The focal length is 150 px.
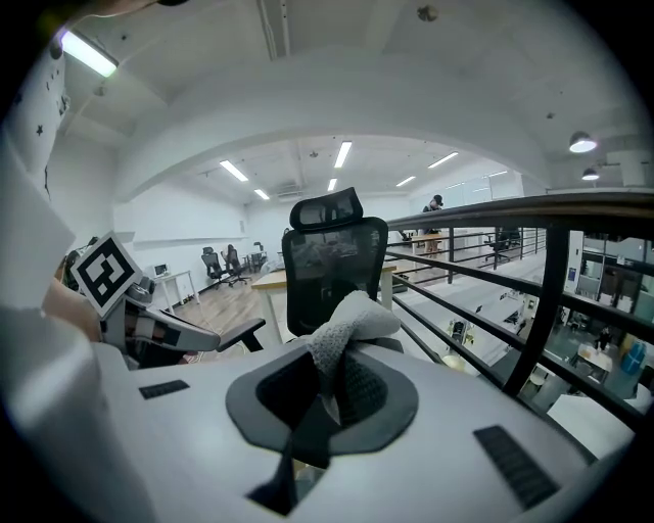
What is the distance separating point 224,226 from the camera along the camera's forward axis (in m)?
4.493

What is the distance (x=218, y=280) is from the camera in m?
3.995

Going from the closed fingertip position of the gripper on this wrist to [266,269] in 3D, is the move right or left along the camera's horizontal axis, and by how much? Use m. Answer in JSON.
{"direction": "left", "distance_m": 0.459}

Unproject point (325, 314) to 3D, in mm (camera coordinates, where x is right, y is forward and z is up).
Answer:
(-14, 665, -228)

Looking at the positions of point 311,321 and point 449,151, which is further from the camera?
point 449,151

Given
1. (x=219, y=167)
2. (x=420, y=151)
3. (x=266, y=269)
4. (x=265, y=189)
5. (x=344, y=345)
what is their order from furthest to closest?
1. (x=265, y=189)
2. (x=420, y=151)
3. (x=219, y=167)
4. (x=266, y=269)
5. (x=344, y=345)

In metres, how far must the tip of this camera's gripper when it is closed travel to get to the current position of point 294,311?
0.673

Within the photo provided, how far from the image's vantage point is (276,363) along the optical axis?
69 millimetres

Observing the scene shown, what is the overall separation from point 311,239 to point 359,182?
5.361 meters

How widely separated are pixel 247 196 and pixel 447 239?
5.927 m

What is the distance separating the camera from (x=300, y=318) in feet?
2.362

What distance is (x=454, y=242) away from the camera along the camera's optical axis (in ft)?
6.535

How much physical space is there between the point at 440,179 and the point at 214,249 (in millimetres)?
7815

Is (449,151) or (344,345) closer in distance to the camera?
(344,345)

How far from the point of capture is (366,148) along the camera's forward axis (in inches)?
130.62

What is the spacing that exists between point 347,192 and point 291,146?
3.594 metres

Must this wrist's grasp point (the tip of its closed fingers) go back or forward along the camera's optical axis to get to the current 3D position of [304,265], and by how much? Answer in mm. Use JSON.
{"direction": "forward", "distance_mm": 617}

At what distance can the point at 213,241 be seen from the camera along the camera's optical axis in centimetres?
393.8

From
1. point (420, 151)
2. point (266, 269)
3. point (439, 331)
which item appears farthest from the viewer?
point (420, 151)

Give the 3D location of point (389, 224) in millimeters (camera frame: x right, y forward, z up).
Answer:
(419, 995, 266)

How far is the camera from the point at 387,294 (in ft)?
2.804

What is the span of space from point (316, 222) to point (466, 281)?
8.127 ft

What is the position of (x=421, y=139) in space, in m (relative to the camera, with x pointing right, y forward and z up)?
(1.273, 1.579, 1.699)

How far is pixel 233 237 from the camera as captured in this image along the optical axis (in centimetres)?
502.5

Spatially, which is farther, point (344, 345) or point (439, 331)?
point (439, 331)

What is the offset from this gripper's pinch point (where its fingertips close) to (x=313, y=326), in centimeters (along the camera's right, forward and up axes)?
(-6.6, 58.6, -24.7)

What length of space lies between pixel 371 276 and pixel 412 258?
15.85 inches
